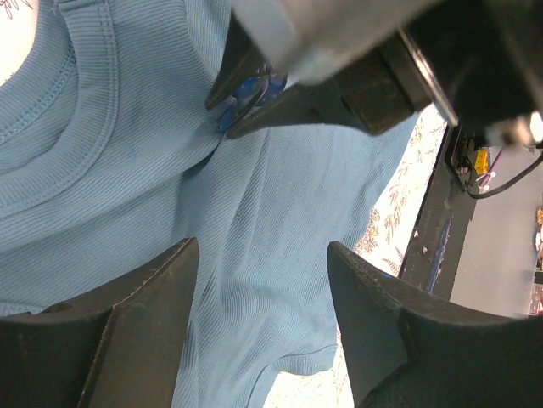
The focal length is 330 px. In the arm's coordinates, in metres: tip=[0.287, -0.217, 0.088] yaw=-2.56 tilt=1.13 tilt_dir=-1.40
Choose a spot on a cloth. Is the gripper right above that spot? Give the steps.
Cloth: pixel (117, 167)
Spot straight below the gripper: (202, 245)
Offset right in the picture: about -0.045 m
Offset up in the picture: about 0.040 m
Picture right, in the arm's axes = (cos(yaw), sin(yaw)) = (cos(-2.56), sin(-2.56)) = (-0.836, -0.549)
Picture up, in the arm's axes = (-sin(yaw), cos(yaw)) = (0.549, -0.836)
Move = offset right * picture right + offset up * picture up = -0.045 * (-0.836, -0.549) + 0.040 * (0.549, -0.836) = (0.060, -0.009) m
New position = tip + move = (0.287, -0.217) + (0.060, -0.009) = (0.347, -0.226) m
Distance to move = sqrt(0.060^2 + (-0.009)^2) = 0.061 m
Lined up (within 0.02 m)? 0.061 >= 0.02, so no
